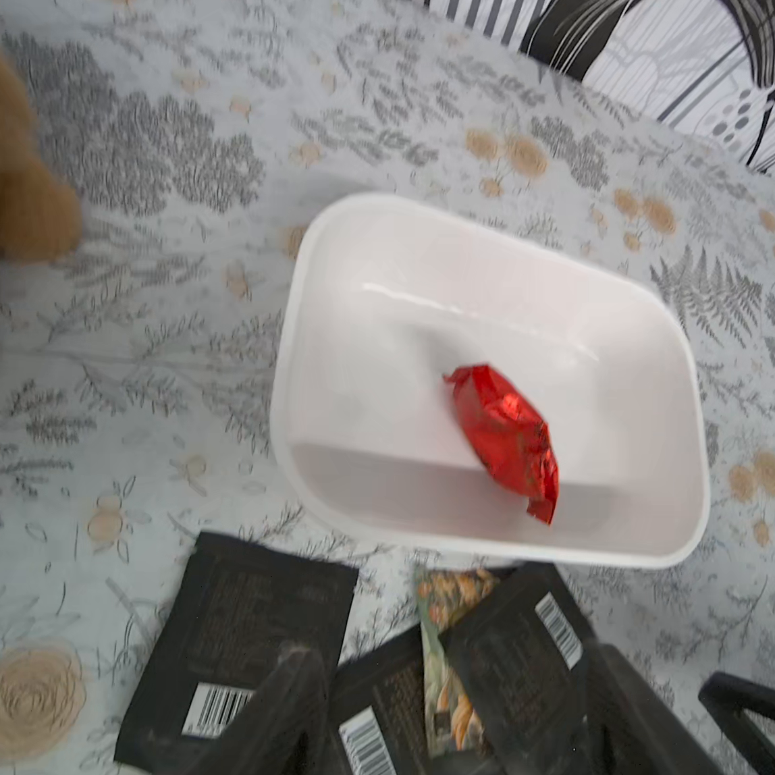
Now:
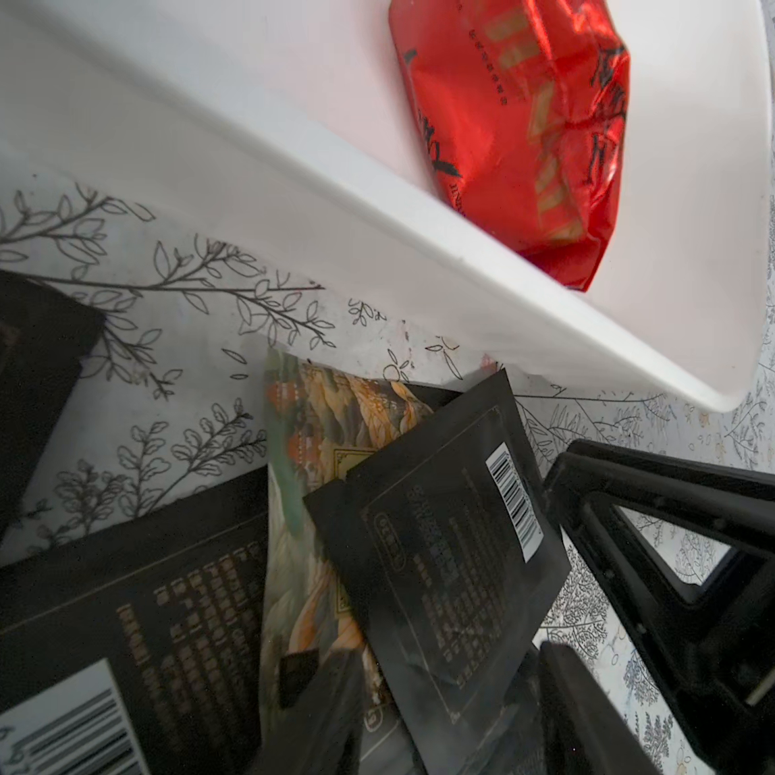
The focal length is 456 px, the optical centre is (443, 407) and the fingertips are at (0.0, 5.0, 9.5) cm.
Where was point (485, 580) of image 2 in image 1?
[539, 678]
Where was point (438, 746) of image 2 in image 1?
[517, 772]
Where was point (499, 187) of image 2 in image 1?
[509, 472]
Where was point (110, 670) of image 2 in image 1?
[372, 711]
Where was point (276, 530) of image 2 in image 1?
[426, 653]
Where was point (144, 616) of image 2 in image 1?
[381, 691]
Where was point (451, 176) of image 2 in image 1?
[489, 466]
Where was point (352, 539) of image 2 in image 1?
[460, 656]
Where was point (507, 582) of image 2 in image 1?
[555, 679]
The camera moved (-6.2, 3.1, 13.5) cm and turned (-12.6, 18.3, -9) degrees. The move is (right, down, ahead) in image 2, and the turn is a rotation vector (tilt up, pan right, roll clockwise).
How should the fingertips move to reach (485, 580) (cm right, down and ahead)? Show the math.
In image 1: (539, 678)
Lens distortion: small
With the camera's turn undone = (539, 678) rotated by (12.6, -18.3, 9) degrees = (358, 555)
Parallax in x = 358 - 485 = -127 px
Pixels from centre = 358 - 443 = -85 px
Depth = (focal length × move right - pixels from centre × move ahead) / parallax = (456 × (-6.2) - (-85) × 13.5) / (-127) = (-2827.2 - (-1147.5)) / (-127) = -1679.7 / (-127) = 13.2 cm
Right of the camera ≈ 1.2 cm
Down from the camera ≈ 4.7 cm
From the fingertips = (right, down, depth) - fingertips = (1.2, 4.7, 13.2) - (0.0, 5.0, 9.5) = (1.2, -0.3, 3.7) cm
Would the fingertips close on that exact spot? no
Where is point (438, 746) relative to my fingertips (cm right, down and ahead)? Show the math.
In image 1: (517, 772)
Lens distortion: small, but non-square pixels can throw off triangulation
Depth by eye ≈ 11.7 cm
Right of the camera ≈ -0.1 cm
Down from the camera ≈ 8.1 cm
From the fingertips = (right, down, depth) - fingertips = (-0.1, 8.1, 11.7) - (0.0, 5.0, 9.5) = (-0.1, 3.1, 2.2) cm
Would the fingertips close on that exact spot? no
